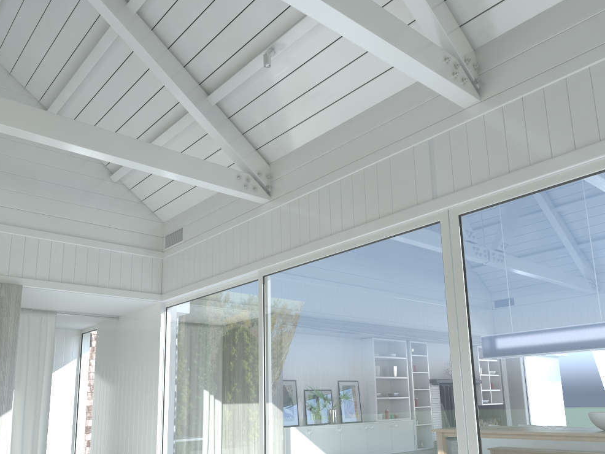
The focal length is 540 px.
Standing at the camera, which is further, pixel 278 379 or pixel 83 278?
pixel 83 278

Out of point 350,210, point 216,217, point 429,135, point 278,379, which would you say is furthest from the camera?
point 216,217

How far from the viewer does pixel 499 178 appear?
11.5 ft

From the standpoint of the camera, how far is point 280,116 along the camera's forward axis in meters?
5.06

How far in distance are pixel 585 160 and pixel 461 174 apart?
2.68ft

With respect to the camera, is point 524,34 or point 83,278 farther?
point 83,278

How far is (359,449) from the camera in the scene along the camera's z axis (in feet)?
13.0

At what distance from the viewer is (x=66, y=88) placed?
6003 mm

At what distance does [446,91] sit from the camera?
3.64m

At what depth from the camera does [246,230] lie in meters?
5.66

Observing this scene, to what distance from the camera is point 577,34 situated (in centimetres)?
334

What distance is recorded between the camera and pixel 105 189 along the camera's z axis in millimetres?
6765

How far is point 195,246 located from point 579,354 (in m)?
4.50

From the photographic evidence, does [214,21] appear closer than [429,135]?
No

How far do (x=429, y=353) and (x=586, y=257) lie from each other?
1.19 m

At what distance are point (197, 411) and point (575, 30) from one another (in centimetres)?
495

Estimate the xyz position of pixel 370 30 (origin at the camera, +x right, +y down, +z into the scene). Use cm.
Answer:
(37, -106, 308)

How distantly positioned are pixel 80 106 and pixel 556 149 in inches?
199

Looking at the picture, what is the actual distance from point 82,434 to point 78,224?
4.21 m

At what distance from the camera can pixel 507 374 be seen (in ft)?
10.6

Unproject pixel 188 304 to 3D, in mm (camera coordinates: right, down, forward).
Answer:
(-1379, 934, 6461)

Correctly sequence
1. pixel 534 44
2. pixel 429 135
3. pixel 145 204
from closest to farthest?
pixel 534 44
pixel 429 135
pixel 145 204

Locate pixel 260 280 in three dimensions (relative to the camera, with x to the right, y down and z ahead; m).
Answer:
(-0.42, 0.53, 5.33)
